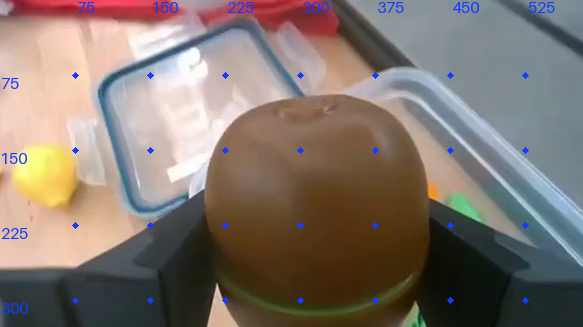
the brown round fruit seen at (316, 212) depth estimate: 6.7 centimetres.
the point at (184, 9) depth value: 36.9 centimetres.
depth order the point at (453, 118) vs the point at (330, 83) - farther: The point at (330, 83).
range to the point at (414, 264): 7.5 centimetres.
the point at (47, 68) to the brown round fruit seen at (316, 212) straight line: 40.6 centimetres.
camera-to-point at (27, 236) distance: 26.3 centimetres.
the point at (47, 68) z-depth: 35.4 centimetres.
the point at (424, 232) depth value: 7.7 centimetres.
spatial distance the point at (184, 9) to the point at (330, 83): 18.8 centimetres.
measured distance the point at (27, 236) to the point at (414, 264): 30.2 centimetres.
